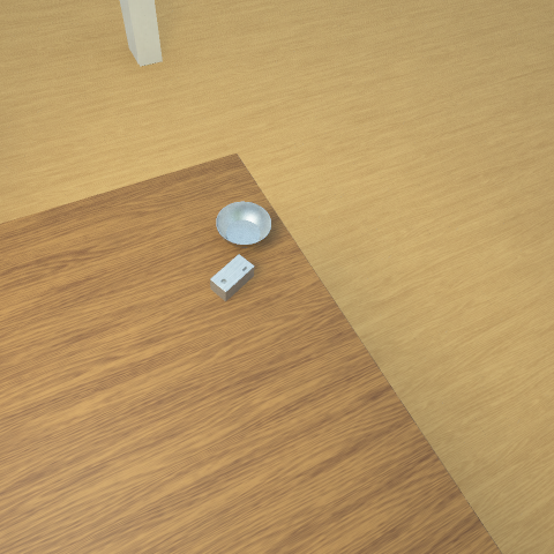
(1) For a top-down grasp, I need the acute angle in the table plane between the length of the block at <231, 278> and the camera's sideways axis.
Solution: 50 degrees
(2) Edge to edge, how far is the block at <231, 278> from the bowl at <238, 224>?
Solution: 0.020 m
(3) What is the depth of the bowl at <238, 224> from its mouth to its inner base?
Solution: 0.033 m
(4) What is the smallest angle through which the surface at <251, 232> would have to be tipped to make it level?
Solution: 0 degrees
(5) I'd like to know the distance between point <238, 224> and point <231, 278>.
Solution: 0.151 m
